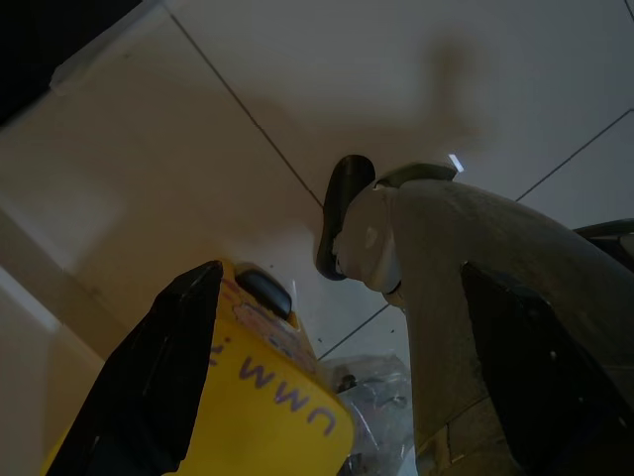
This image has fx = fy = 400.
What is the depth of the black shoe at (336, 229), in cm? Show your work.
True size ≈ 18.7 cm
Opposite edges: (323, 275), (359, 155)
Size in the image = √((359 - 323)² + (275 - 155)²) = 125 px
Depth = focal length · true size / size in the image = 400 · 18.7 / 125 = 59.8 cm
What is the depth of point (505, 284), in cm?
9.4
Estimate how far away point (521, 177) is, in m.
0.624
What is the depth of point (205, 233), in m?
0.578
